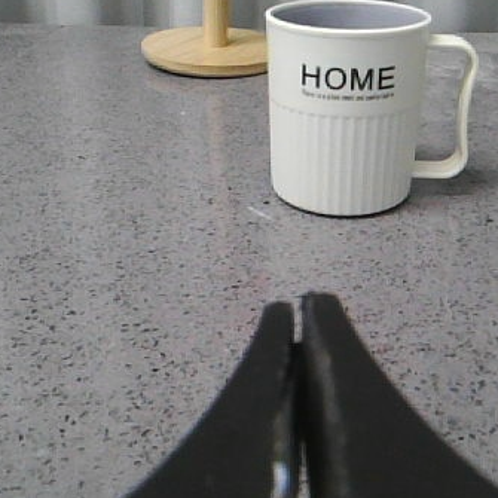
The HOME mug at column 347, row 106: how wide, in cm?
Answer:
10.5 centimetres
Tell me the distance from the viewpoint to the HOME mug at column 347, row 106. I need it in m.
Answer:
0.333 metres
